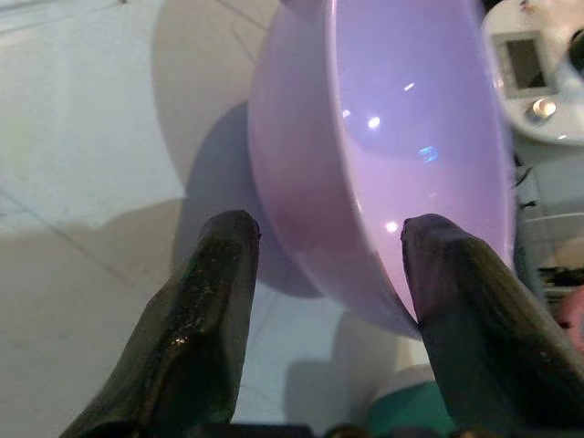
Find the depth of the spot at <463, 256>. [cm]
Around 7.3 centimeters.
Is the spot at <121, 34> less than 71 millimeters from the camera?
nope
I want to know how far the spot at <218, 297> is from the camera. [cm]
It's about 6.3 centimeters away.
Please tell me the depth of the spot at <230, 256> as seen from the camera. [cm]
Its depth is about 7.1 centimeters.
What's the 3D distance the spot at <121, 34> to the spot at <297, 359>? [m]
I get 0.128 meters.
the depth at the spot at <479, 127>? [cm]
It's roughly 18.2 centimeters from the lens.
